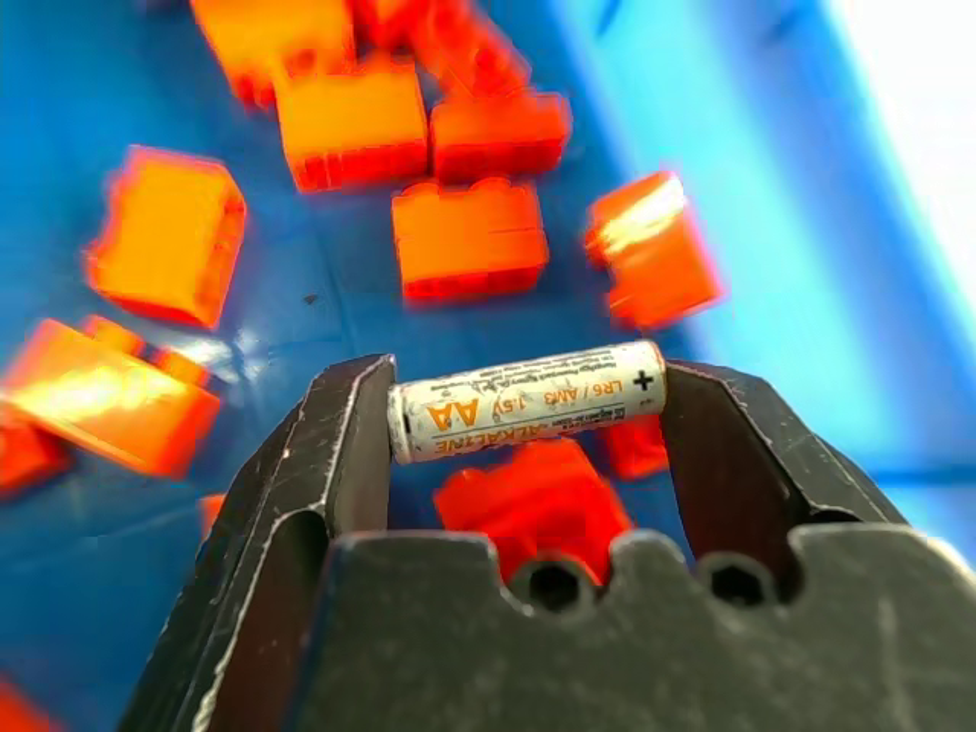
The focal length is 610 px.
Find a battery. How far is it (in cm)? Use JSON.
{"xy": [598, 388], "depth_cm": 9.7}
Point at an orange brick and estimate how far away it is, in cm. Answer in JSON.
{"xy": [163, 252], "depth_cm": 12.0}
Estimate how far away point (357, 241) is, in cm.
14.3
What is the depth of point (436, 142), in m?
0.139
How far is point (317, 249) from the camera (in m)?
0.141
